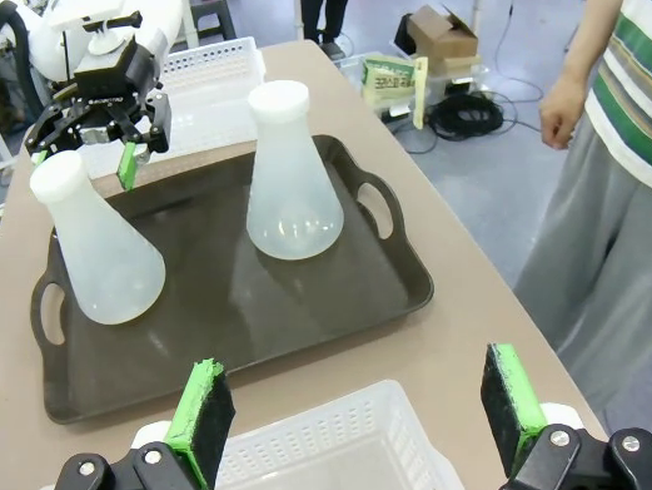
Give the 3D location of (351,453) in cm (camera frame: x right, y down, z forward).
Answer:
(1.9, 16.7, 33.8)

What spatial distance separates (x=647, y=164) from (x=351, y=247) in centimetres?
40.0

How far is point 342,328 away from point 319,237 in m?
0.10

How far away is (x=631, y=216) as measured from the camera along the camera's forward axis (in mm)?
540

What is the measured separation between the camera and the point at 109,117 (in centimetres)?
38.1

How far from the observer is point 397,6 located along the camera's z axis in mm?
3209

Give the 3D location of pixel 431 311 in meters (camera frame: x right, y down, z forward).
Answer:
(0.101, 0.064, 0.423)

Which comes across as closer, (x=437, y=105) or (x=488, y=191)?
(x=488, y=191)

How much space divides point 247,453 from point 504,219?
5.283 ft

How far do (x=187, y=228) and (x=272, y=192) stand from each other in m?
0.15

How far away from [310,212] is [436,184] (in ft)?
4.89

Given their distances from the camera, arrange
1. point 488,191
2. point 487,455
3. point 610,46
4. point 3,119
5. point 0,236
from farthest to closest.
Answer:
point 3,119 → point 488,191 → point 0,236 → point 610,46 → point 487,455

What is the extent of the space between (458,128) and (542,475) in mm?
2126

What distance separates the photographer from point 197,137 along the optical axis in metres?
0.58

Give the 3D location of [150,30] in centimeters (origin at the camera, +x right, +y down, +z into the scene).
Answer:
(-19.3, -23.4, 43.2)

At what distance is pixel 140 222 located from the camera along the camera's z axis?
0.53 m

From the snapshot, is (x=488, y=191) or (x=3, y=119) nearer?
(x=488, y=191)

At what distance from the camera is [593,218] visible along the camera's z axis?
62.7cm

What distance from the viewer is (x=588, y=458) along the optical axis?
0.266ft

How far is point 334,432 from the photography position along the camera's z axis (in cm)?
32.1

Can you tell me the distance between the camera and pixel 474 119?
208.7 centimetres

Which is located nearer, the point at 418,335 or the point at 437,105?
the point at 418,335

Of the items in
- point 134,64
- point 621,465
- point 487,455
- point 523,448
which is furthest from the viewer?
point 134,64
